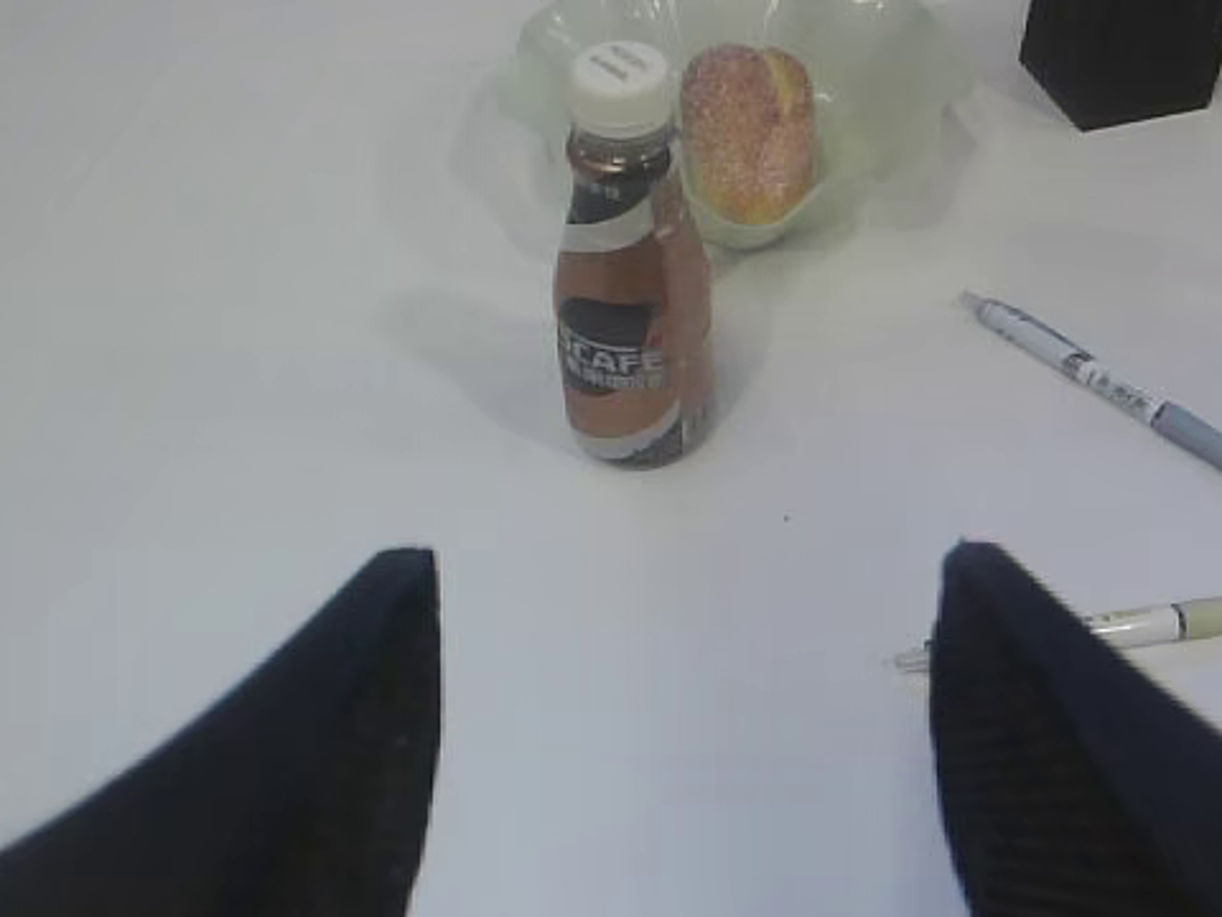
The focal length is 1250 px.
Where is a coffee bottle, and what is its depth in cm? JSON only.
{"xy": [630, 276], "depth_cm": 41.7}
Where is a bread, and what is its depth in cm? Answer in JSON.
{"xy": [749, 98], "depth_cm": 55.4}
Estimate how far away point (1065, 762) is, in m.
0.09
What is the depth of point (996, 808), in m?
0.10
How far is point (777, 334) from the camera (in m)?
0.53
